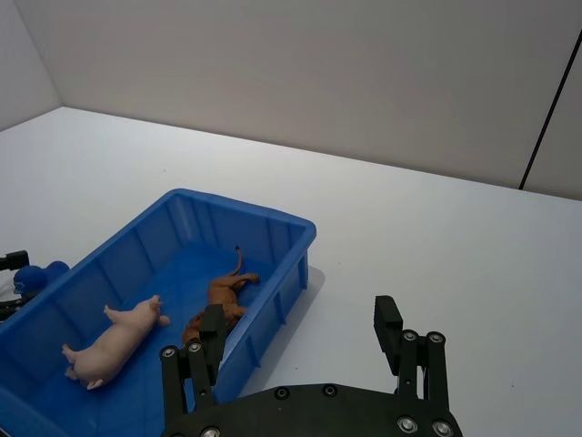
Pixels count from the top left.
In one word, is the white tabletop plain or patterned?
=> Plain
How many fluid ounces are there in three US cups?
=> Three US cups equal 24 US fluid ounces.
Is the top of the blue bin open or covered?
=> Open
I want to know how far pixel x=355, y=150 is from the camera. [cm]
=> 55.5 cm
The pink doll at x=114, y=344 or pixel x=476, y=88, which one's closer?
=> the pink doll at x=114, y=344
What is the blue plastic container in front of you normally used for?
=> Storing or carrying items
